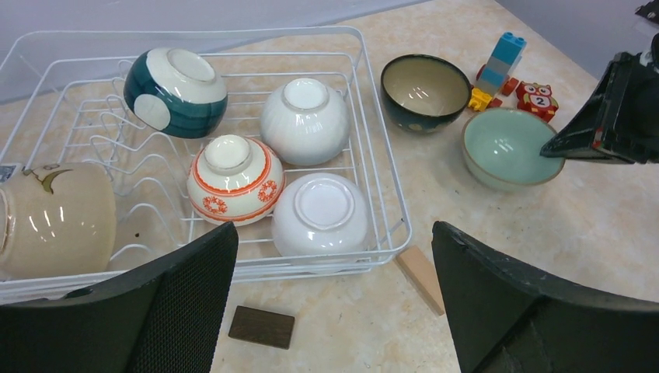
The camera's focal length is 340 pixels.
depth of the dark wooden block @ [261, 327] Answer: approximately 329 millimetres
How big is the dark wooden block @ [261, 327] along its longest side? Answer: approximately 60 millimetres
